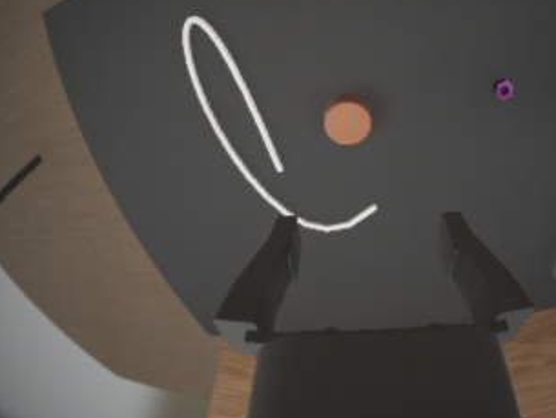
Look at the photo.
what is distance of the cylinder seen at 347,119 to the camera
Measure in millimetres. 244
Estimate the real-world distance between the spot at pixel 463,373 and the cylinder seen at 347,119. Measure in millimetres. 212
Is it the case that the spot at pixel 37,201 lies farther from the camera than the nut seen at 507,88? yes
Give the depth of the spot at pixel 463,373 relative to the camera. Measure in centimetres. 6.9
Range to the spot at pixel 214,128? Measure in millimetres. 294
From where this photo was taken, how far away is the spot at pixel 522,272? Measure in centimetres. 36.2
